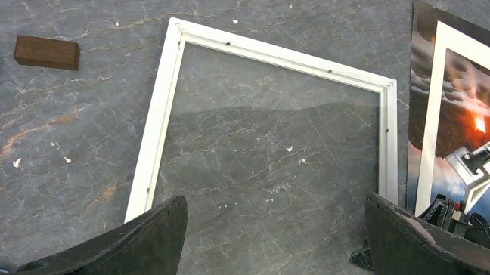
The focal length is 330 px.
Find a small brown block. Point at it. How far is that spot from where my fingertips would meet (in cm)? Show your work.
Where the fingertips would meet: pixel (274, 202), depth: about 14.9 cm
Small brown block: pixel (41, 51), depth: about 36.7 cm
Forward = object depth - fingertip depth = 36.7 - 14.9 = 21.8 cm
Right of the fingertips: about -26.8 cm
Down from the fingertips: about -14.4 cm
Straight-line distance = sqrt(forward^2 + right^2 + down^2) = sqrt(21.8^2 + (-26.8)^2 + (-14.4)^2) = 37.4 cm
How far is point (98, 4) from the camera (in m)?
0.416
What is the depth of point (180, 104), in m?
0.416
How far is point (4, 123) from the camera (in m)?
0.352
